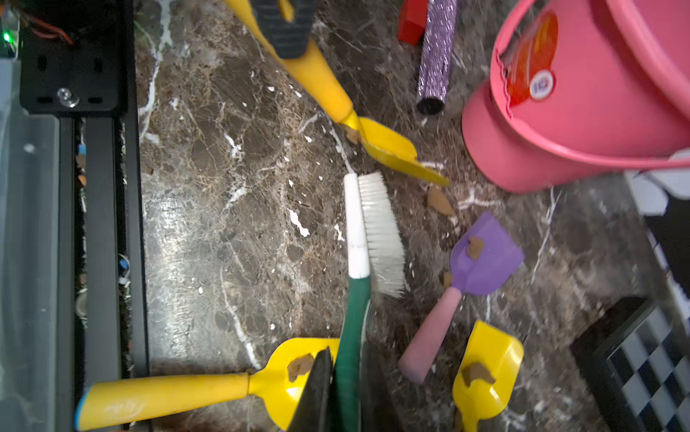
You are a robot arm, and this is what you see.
(1) how far is it the spot at pixel (533, 405) to the spot at pixel (377, 121)
(in cm)
Solution: approx 36.5 cm
(2) how far is it the spot at pixel (398, 304) to the spot at pixel (315, 71)
(in cm)
Solution: approx 22.1 cm
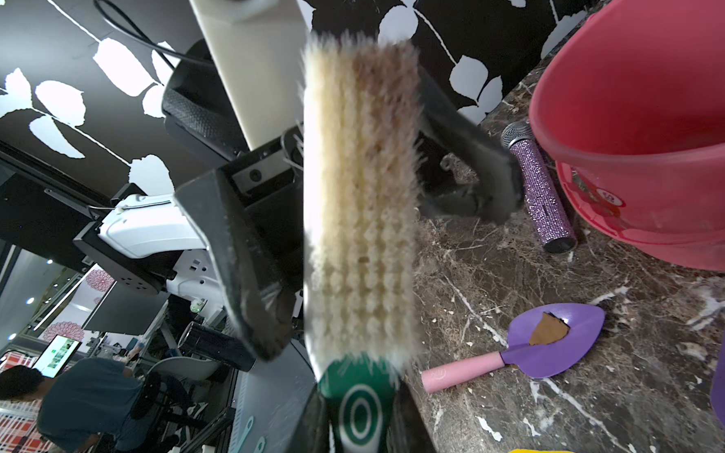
(3) how far is it the spot at pixel (586, 9) to the spot at pixel (466, 324)
(in cm)
Solution: approx 68.1 cm
(4) how far is it the spot at pixel (499, 32) to the spot at pixel (545, 272)
(in cm)
Solution: approx 50.5 cm
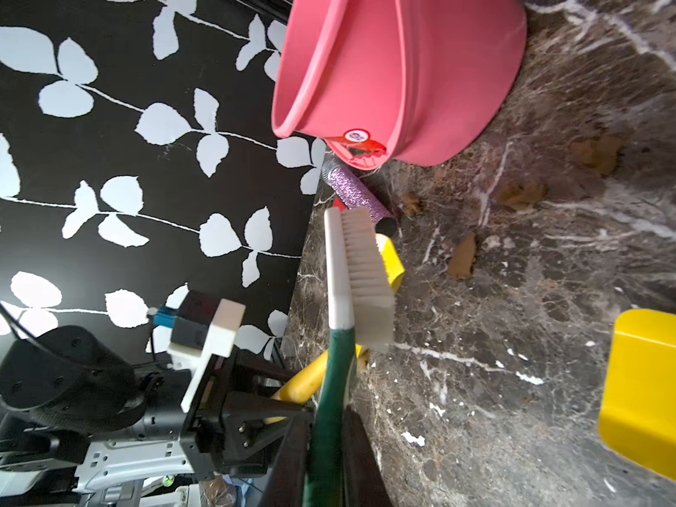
(5) how far is it the spot at pixel (228, 143) to the spot at pixel (460, 69)
(in cm)
Solution: approx 56.4 cm
(6) how far is it the spot at pixel (232, 53) to the spot at pixel (226, 354)
(in cm)
Solution: approx 67.1 cm
